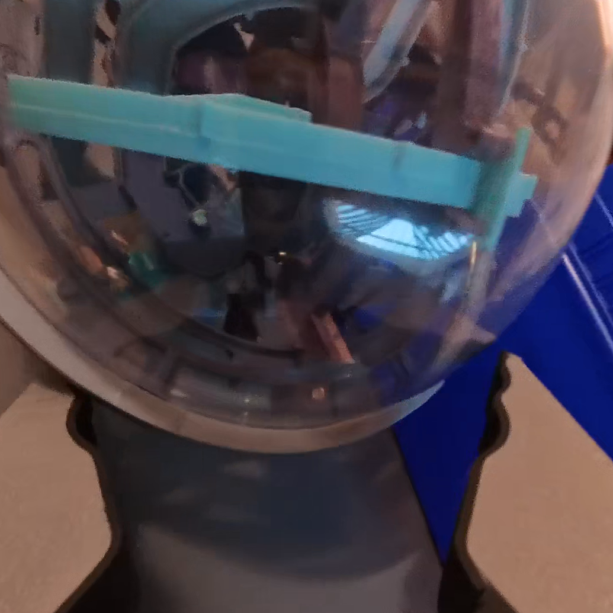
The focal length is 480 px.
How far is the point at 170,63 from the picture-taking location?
8.2 centimetres

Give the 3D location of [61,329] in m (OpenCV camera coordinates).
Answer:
(-0.046, 0.006, 0.088)

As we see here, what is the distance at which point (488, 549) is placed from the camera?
68 millimetres

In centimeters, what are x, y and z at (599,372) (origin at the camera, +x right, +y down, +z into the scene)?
(9.0, 2.3, 14.9)

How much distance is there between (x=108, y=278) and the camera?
88mm

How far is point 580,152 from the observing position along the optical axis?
0.097 m

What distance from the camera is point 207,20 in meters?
0.082

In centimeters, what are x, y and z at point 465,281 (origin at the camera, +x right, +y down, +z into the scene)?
(2.9, -0.3, 9.0)

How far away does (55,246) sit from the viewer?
8.6 centimetres

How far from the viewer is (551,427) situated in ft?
0.318

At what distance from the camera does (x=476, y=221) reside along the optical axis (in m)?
0.088

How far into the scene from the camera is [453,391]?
194 mm
